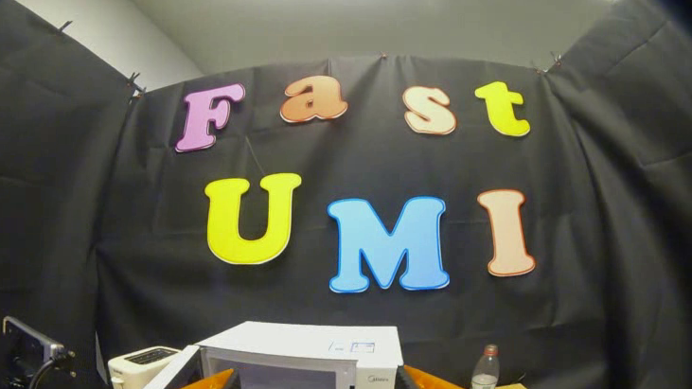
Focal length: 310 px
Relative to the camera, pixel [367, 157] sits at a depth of 96cm.
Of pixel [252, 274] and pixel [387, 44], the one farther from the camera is pixel [387, 44].
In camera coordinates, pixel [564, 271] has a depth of 77cm.
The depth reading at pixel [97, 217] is 90cm.
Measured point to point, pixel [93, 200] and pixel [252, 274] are 75cm apart.
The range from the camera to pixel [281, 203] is 91cm.
